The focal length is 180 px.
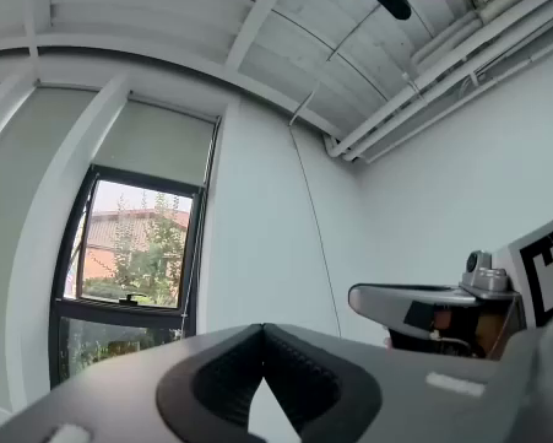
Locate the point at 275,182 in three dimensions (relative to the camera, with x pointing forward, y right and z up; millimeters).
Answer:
(1220, -7, 261)

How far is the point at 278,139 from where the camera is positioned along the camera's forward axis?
57.05 inches

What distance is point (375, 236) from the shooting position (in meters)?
1.78

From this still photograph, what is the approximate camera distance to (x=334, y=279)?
3.968 ft

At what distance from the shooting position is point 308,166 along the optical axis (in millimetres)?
1544

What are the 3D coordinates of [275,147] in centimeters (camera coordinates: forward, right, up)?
(137.4, -0.6, 56.3)

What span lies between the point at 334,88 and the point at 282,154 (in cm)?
88.7

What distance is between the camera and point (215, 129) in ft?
4.47

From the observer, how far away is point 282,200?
3.917ft

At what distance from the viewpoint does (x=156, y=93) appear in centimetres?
108.7

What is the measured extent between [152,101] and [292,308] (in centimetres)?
172.5

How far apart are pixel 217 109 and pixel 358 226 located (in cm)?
158.4

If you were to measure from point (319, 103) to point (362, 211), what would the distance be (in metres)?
1.15

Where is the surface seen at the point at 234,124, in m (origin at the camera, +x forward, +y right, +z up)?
(1.217, -0.285, 0.688)

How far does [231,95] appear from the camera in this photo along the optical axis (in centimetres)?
131.9

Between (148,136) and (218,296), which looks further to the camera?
(148,136)

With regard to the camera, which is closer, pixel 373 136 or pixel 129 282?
pixel 129 282

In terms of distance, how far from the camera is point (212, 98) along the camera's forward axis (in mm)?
1250

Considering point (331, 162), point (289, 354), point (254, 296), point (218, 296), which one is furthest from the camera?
point (331, 162)

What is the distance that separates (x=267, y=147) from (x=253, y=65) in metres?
0.74

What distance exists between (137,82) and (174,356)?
1704 mm

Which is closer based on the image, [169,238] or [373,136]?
[169,238]

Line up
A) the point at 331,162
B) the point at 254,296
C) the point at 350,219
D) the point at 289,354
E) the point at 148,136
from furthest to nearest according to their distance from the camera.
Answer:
the point at 331,162 > the point at 350,219 > the point at 148,136 > the point at 254,296 > the point at 289,354
